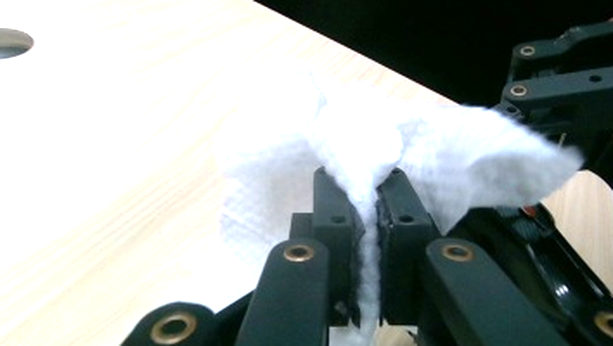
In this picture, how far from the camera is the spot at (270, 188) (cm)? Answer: Approx. 12.8 cm.
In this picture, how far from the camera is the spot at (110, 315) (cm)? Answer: Approx. 19.6 cm.
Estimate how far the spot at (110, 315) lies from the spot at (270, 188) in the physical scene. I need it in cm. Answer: Approx. 13.1 cm.
